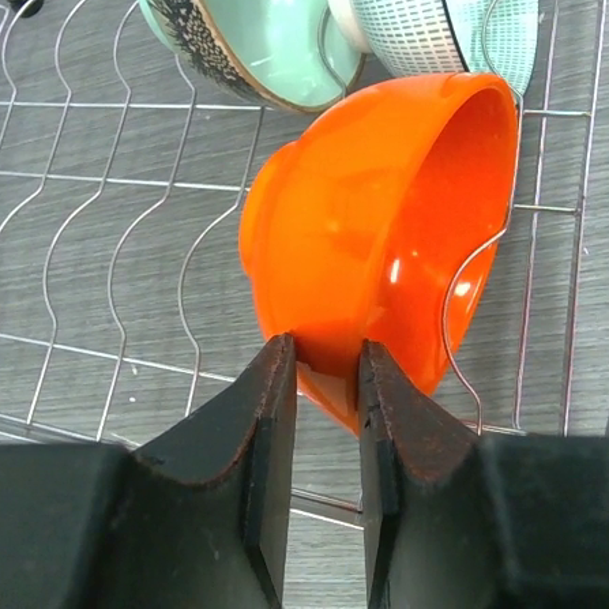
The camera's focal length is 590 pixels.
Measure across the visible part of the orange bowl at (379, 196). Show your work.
Actual size: about 8.8 cm
Edge pixels: (307, 395), (429, 76)
Apparent size = sqrt((429 - 307)^2 + (395 - 76)^2) = 342 px
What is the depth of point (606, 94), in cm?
27.2
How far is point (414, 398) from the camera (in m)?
0.101
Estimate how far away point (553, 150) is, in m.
0.271
